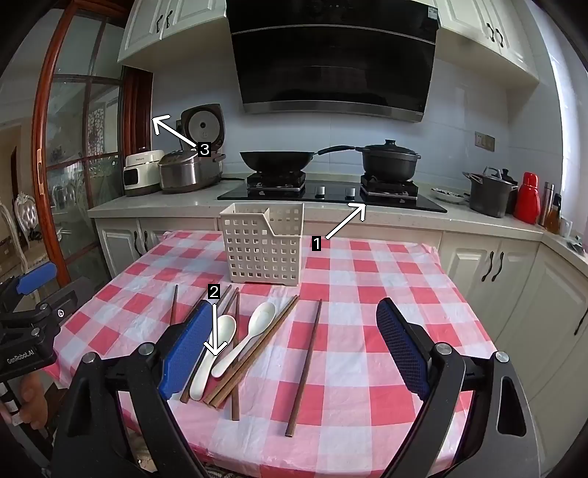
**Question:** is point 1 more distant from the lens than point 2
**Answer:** yes

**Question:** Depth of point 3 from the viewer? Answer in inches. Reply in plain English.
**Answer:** It's about 44.9 inches away.

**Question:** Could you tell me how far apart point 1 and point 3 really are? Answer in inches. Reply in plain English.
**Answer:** The distance is about 56.5 inches.

